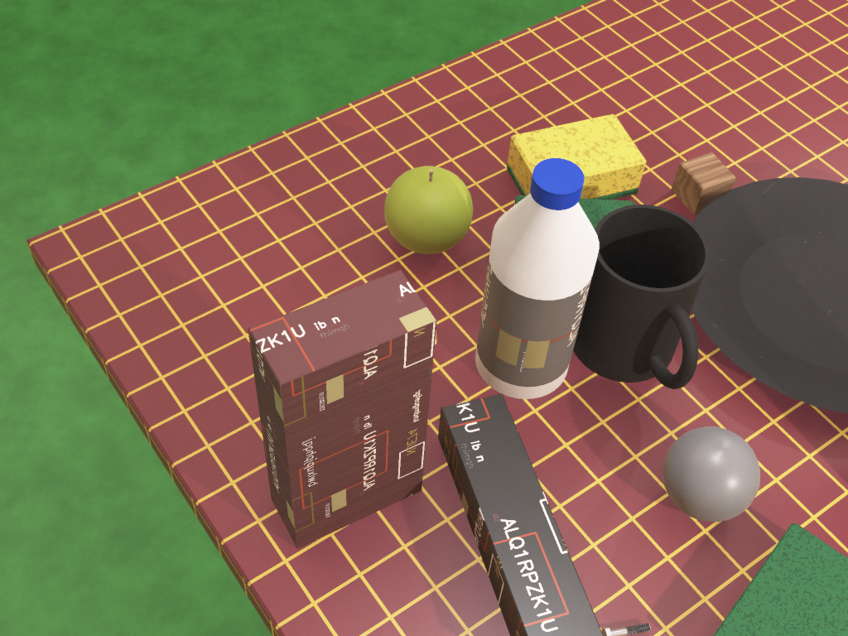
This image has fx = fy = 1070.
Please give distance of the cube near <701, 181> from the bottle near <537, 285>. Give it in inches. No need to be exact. Roughly 10 inches.
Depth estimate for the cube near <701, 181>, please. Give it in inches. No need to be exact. Roughly 33 inches.
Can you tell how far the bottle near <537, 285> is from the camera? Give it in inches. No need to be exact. Roughly 25 inches.
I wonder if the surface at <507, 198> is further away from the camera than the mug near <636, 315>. Yes.
